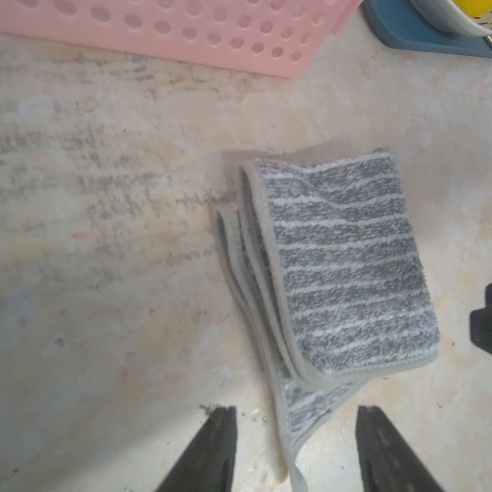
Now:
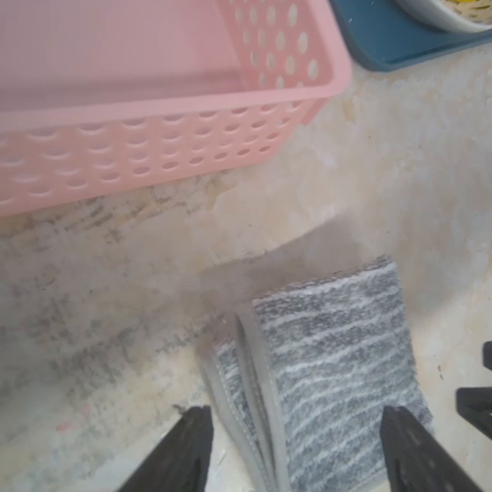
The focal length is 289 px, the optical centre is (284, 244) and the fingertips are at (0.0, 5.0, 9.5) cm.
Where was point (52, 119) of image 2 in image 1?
out of view
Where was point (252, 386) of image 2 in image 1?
[252, 228]
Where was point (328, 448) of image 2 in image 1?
[323, 328]
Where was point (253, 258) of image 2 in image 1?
[272, 154]
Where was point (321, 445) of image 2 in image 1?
[316, 323]
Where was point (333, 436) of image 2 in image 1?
[329, 318]
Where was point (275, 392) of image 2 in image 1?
[273, 239]
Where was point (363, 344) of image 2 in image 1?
[360, 223]
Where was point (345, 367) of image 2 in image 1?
[340, 237]
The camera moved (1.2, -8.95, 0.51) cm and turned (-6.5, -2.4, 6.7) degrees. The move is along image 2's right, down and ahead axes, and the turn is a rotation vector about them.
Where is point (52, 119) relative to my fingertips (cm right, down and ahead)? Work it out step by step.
In image 1: out of view, so can't triangulate
Estimated depth ≈ 9.0 cm
Right of the camera ≈ -7.3 cm
Down from the camera ≈ -3.7 cm
Offset = (right, down, depth) - fingertips = (-7.3, -3.7, 9.0) - (0.0, 5.0, 9.5) = (-7.3, -8.7, -0.5) cm
Between the fingers? no
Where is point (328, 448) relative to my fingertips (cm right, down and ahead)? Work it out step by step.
In image 1: (323, 328)
Lens distortion: small
With the camera's turn undone = (323, 328) rotated by (6.5, 2.4, -6.7) degrees = (342, 288)
Parallax in y = 288 - 448 = -160 px
Pixels from centre = 288 - 244 = 44 px
Depth = (focal length × move down - pixels from centre × move ahead) / parallax = (289 × (-8.95) - 44 × 0.51) / (-160) = (-2586.55 - 22.44) / (-160) = -2608.99 / (-160) = 16.3 cm
Right of the camera ≈ 2.5 cm
Down from the camera ≈ 10.8 cm
Offset = (right, down, depth) - fingertips = (2.5, 10.8, 16.3) - (0.0, 5.0, 9.5) = (2.5, 5.8, 6.8) cm
Between the fingers? no
